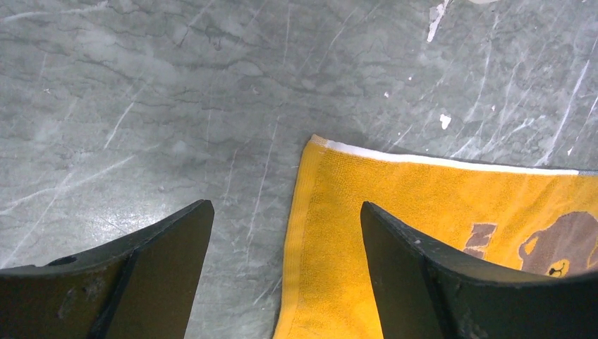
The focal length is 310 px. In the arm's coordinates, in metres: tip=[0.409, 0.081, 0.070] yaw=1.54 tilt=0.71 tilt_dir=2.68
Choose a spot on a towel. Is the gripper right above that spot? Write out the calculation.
Towel: pixel (513, 215)
Spot straight below the gripper: (258, 174)
Error right in the picture ~ 0.268 m
Error up in the picture ~ -0.067 m
Picture right, in the arm's axes = (cos(yaw), sin(yaw)) = (cos(1.54), sin(1.54)) = (0.031, 1.000)
Picture up, in the arm's axes = (-sin(yaw), cos(yaw)) = (-1.000, 0.031)
Move = error right * picture right + error up * picture up = 0.268 * (0.031, 1.000) + (-0.067) * (-1.000, 0.031) = (0.075, 0.266) m
Goal = tip + move = (0.409, 0.081) + (0.075, 0.266) = (0.484, 0.347) m
Length of the move = sqrt(0.075**2 + 0.266**2) = 0.276 m
Lined up (within 0.02 m)? 0.276 >= 0.02, so no
